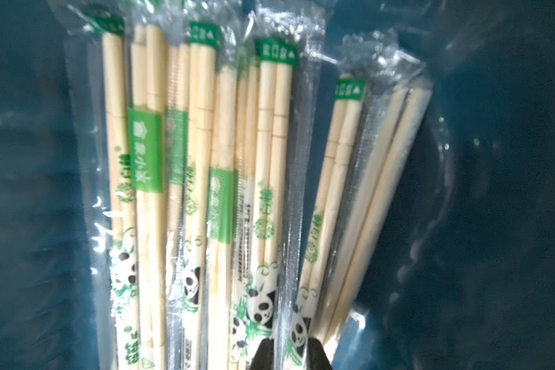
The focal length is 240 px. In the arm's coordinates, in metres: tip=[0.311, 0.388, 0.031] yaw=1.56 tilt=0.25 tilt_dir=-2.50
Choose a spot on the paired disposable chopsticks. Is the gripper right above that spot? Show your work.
Paired disposable chopsticks: at (300, 318)
Where the gripper would land: (291, 341)
Gap right in the picture ≈ 0.004 m
Gap up in the picture ≈ 0.011 m
Picture right, in the arm's axes = (cos(yaw), sin(yaw)) = (cos(1.56), sin(1.56)) = (0.011, 1.000)
Picture up, in the arm's axes = (-sin(yaw), cos(yaw)) = (-1.000, 0.011)
Move = gap right * picture right + gap up * picture up = 0.004 * (0.011, 1.000) + 0.011 * (-1.000, 0.011) = (-0.011, 0.004) m
Target = tip + move = (0.311, 0.388) + (-0.011, 0.004) = (0.300, 0.392) m
Distance to move = sqrt((-0.011)^2 + 0.004^2) = 0.012 m
Lined up (within 0.02 m)? 0.012 < 0.02, so yes
